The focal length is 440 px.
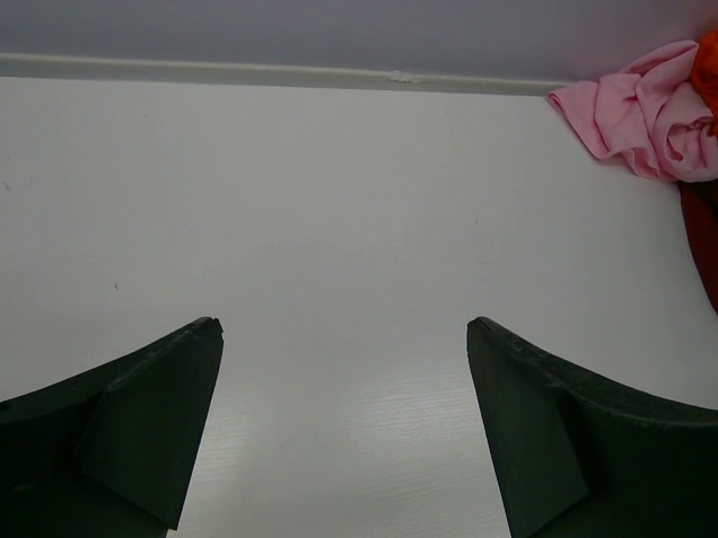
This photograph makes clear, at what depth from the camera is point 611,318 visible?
47.0cm

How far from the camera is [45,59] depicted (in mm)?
485

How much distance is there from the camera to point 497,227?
491 millimetres

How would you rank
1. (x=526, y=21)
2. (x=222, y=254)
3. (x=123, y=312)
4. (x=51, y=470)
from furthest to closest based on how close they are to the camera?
1. (x=526, y=21)
2. (x=222, y=254)
3. (x=123, y=312)
4. (x=51, y=470)

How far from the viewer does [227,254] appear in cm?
41.8

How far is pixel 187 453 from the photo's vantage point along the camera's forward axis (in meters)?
0.12

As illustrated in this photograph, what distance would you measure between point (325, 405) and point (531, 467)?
299 mm

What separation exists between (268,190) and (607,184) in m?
0.42

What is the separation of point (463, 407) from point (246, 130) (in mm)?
363

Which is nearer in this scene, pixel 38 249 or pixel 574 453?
pixel 574 453

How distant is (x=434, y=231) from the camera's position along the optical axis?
47.3 centimetres

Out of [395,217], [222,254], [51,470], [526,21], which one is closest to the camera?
[51,470]

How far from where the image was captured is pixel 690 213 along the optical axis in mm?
547

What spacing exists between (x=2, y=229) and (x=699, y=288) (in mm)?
727

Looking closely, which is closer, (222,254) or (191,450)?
(191,450)

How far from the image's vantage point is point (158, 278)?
396mm

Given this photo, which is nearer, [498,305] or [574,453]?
[574,453]

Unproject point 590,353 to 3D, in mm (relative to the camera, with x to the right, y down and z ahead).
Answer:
(238, 87, 447)

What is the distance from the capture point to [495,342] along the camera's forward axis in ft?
0.39

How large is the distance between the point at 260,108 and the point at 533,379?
18.83 inches

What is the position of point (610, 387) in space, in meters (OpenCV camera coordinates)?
(0.049, 0.023, 0.084)

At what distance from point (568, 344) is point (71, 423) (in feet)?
1.50

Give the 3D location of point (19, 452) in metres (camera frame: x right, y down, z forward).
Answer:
(-0.048, 0.026, 0.062)
